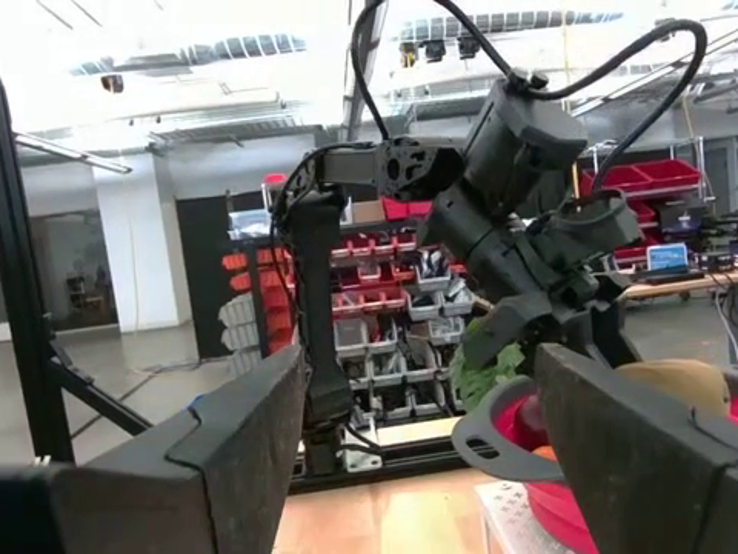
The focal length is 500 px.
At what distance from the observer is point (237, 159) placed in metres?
5.57

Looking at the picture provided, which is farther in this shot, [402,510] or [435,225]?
[402,510]

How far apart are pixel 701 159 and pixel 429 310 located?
174.67 inches

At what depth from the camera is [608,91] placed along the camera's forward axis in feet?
17.39

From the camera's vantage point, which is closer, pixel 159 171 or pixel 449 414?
pixel 449 414

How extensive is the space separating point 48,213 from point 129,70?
2395 millimetres

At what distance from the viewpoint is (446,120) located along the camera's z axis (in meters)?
5.75

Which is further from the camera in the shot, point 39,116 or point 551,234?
point 39,116

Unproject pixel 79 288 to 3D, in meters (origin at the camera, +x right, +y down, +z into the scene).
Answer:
(-3.210, 0.129, 5.446)

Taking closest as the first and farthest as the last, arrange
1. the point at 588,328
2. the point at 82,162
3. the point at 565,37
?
the point at 588,328 < the point at 565,37 < the point at 82,162

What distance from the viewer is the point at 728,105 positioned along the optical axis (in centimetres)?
519.8

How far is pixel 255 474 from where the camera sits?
0.243 ft

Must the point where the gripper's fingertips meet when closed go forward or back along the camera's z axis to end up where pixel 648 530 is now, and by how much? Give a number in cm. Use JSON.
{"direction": "back", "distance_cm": 4.0}

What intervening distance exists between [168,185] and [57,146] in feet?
3.59

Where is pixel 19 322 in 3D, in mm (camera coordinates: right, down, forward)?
(-457, 60, 641)

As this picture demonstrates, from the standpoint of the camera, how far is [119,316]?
5.46 m

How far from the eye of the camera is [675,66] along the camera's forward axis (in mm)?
4991

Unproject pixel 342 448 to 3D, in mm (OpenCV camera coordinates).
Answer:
(-39, 250, 718)

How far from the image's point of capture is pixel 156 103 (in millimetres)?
4667

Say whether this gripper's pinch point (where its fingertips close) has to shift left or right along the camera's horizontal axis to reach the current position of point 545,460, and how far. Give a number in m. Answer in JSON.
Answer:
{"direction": "right", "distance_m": 0.087}

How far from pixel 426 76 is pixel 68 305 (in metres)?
4.54

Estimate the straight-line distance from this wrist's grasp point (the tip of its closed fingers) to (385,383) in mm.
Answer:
2258

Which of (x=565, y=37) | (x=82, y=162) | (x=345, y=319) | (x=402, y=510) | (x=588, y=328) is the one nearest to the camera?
(x=588, y=328)

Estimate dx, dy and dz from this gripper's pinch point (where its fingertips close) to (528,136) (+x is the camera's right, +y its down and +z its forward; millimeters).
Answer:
(91, -109, 208)

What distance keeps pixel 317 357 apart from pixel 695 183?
5570 millimetres

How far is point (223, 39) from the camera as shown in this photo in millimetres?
3778

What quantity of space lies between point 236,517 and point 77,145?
6134 millimetres
